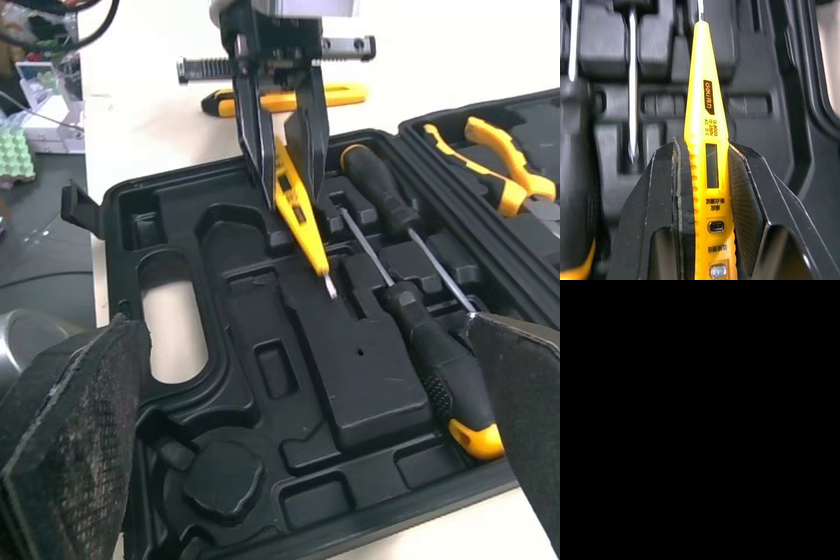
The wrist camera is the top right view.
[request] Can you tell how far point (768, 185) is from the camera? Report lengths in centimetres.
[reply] About 6.7 centimetres from the camera.
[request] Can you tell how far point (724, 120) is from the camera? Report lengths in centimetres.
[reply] Its depth is about 9.9 centimetres.
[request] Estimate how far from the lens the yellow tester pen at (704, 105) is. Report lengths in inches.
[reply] Close to 3.8 inches.
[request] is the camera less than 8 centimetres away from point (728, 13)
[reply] No.
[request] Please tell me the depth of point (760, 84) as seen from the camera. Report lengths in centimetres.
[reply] Close to 13.1 centimetres.
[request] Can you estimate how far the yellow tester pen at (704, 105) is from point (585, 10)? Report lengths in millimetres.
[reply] I'd say 73 millimetres.
